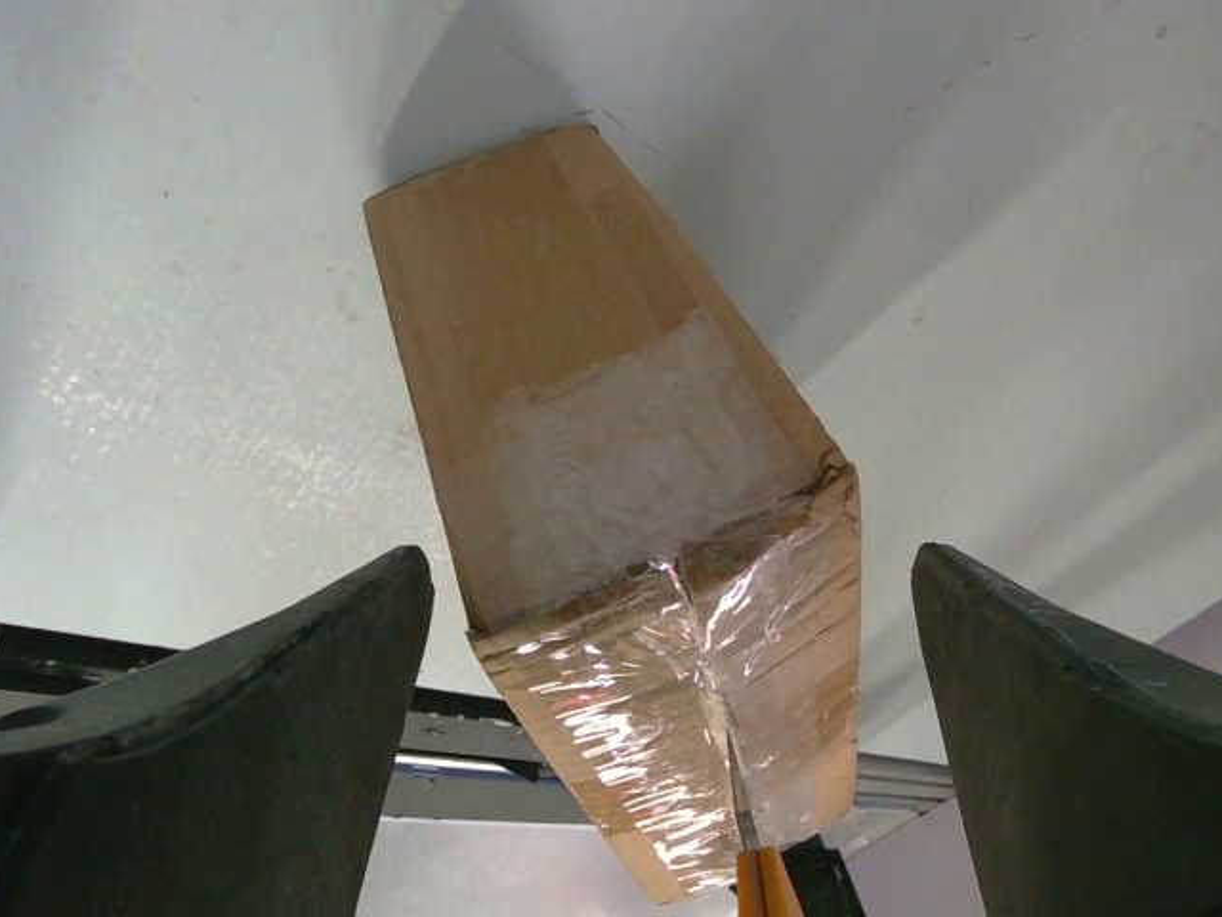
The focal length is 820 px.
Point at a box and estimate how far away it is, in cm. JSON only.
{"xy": [646, 478], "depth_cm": 15.2}
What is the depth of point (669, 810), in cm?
20.9
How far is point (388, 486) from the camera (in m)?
0.34
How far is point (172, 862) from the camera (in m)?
0.07
